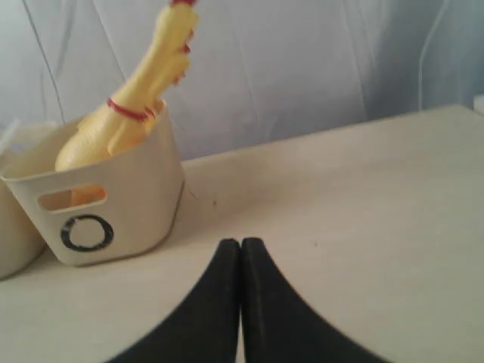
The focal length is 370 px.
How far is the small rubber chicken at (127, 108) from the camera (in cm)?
42.8
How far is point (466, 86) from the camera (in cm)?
75.9
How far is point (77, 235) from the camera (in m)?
0.454
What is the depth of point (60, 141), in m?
0.582
